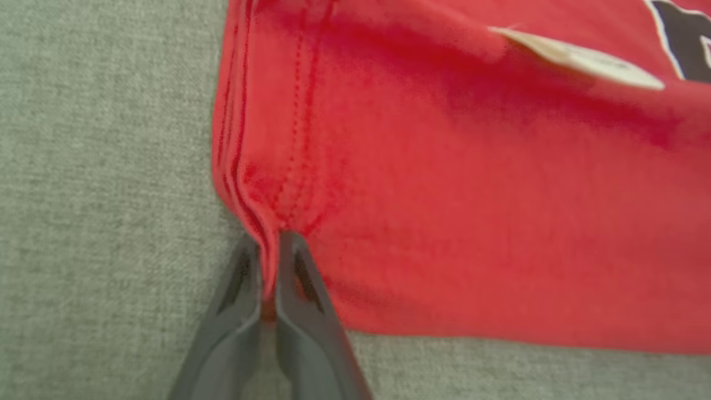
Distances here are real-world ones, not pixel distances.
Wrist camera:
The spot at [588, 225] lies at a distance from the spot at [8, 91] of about 6 inches.
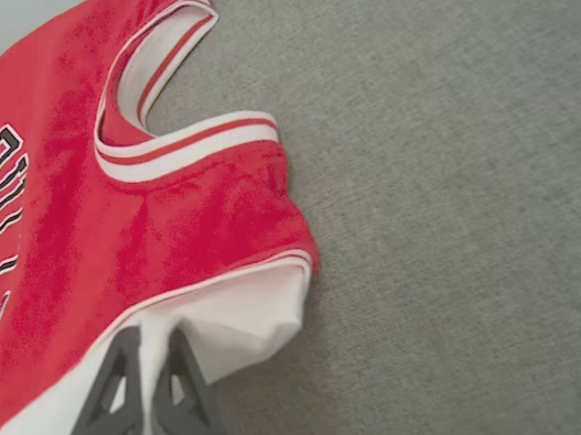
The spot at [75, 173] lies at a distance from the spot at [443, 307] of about 7 inches.
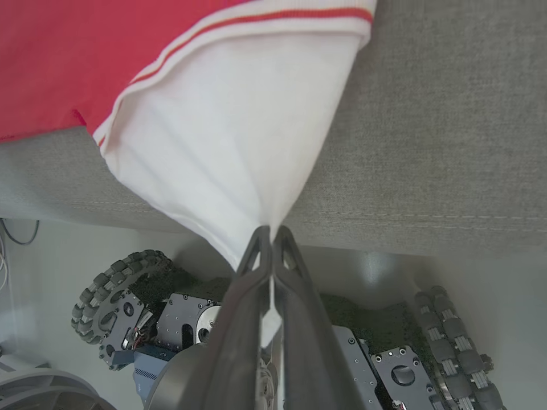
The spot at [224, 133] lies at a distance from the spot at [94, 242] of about 31 inches.
